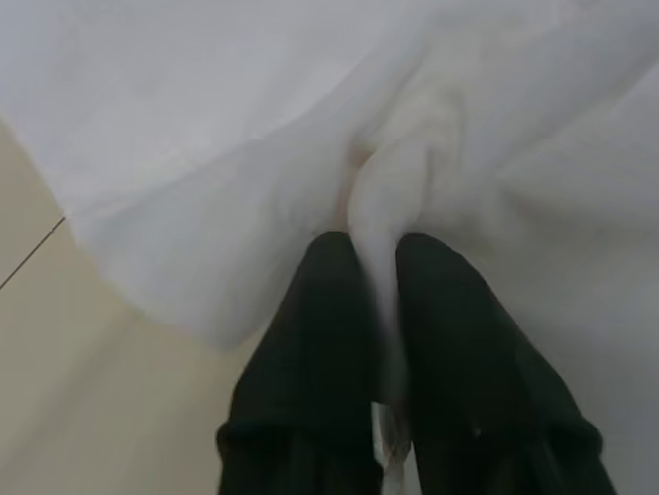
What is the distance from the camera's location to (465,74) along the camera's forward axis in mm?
97

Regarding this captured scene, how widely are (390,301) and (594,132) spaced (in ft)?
0.138

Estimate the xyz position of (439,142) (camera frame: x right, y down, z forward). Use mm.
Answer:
(18, -17, 93)

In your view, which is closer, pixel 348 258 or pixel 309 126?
pixel 348 258

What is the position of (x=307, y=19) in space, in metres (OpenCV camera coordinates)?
(-0.004, -0.045, 0.109)

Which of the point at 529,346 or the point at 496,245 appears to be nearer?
the point at 529,346

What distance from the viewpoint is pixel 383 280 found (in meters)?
0.079

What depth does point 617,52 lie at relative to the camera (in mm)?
88

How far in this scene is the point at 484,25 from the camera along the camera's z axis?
100 mm

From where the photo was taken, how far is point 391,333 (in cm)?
7.8

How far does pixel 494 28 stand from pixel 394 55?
0.72 inches

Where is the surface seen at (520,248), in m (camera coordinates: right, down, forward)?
(0.031, 0.000, 0.093)

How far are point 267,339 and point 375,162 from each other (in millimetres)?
37

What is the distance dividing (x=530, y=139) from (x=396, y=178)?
0.023 metres

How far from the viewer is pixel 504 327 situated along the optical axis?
0.068m

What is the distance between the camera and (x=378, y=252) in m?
0.081

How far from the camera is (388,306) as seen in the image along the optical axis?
79 millimetres

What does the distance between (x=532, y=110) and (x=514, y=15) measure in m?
0.021

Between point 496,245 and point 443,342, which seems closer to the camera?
point 443,342

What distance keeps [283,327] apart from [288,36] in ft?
0.209

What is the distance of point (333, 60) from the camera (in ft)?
0.343
